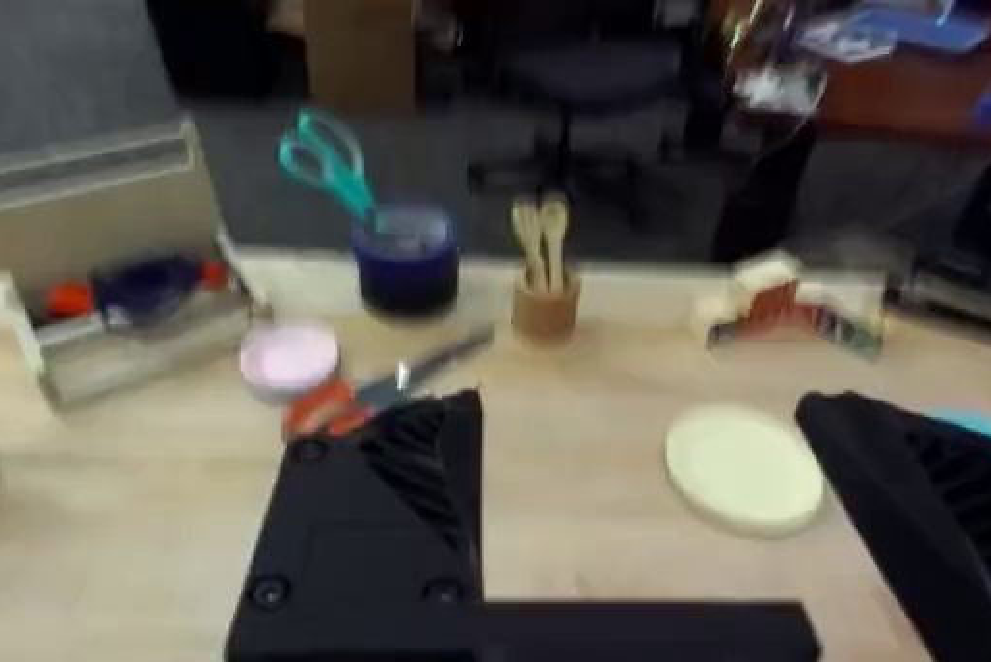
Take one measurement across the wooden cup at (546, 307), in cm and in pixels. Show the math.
Actual span ≈ 5.6 cm
Edge pixels: (513, 307), (577, 307)
Span in the image = 577 − 513 = 64 px
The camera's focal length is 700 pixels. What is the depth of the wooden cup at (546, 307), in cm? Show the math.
Distance from the camera = focal length × actual span / span in the image = 700 × 5.6 / 64 = 61.2 cm
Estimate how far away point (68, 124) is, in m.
2.950
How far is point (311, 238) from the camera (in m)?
2.371
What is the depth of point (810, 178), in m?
2.833
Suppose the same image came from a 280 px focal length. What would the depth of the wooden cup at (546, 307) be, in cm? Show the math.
Distance from the camera = focal length × actual span / span in the image = 280 × 5.6 / 64 = 24.5 cm
